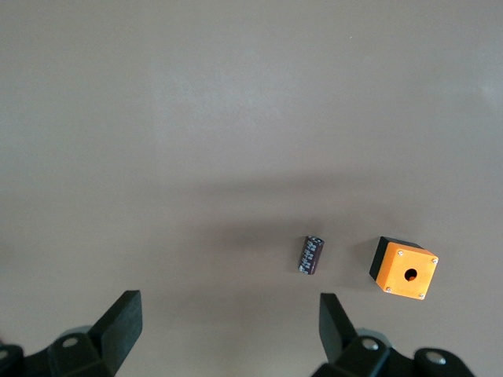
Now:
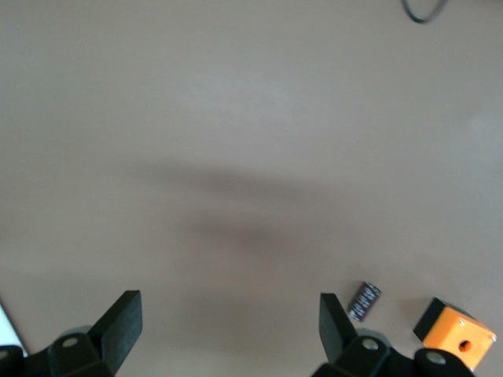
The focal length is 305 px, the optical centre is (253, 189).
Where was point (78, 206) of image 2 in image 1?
[28, 225]
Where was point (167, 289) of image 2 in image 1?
[127, 283]
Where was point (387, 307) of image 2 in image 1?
[337, 256]
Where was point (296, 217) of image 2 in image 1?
[225, 190]
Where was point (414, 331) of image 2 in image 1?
[369, 273]
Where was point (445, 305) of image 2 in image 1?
[389, 241]
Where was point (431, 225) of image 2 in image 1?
[357, 168]
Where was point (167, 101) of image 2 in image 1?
[79, 112]
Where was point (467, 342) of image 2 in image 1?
[412, 271]
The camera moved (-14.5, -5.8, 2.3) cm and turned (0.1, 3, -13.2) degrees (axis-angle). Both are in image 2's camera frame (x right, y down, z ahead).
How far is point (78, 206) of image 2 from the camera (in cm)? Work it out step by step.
Same point in image 1: (28, 225)
Lens distortion: small
Corrected for the turn = (28, 225) rotated by (-0.1, -3, 13.2) degrees = (0, 171)
Shift in x = 0 - 78 = -78 px
Pixels from centre = 0 - 253 = -253 px
Depth = (focal length × move right - pixels from centre × move ahead) / shift = (305 × (-14.5) - (-253) × 2.3) / (-78) = (-4422.5 - (-581.9)) / (-78) = -3840.6 / (-78) = 49.2 cm
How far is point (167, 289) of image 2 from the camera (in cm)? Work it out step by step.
Same point in image 1: (127, 283)
Lens distortion: small
Corrected for the turn = (127, 283) rotated by (-0.1, -3, 13.2) degrees = (89, 252)
Shift in x = 89 - 167 = -78 px
Pixels from centre = 89 - 253 = -164 px
Depth = (focal length × move right - pixels from centre × move ahead) / shift = (305 × (-14.5) - (-164) × 2.3) / (-78) = (-4422.5 - (-377.2)) / (-78) = -4045.3 / (-78) = 51.9 cm
